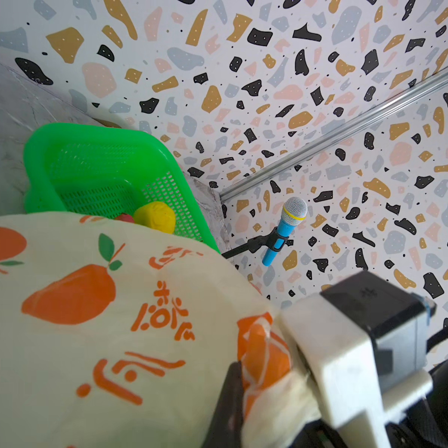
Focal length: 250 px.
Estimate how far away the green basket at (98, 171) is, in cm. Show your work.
Physical span ~ 26.4 cm
Edges: (24, 159), (192, 194)
Apparent span = sqrt((192 - 24)**2 + (194 - 159)**2) = 172 px
Distance = focal length * physical span / apparent span = 250 * 26.4 / 172 = 38.4 cm
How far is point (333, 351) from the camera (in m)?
0.077
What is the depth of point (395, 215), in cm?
68.6
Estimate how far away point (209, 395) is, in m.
0.114
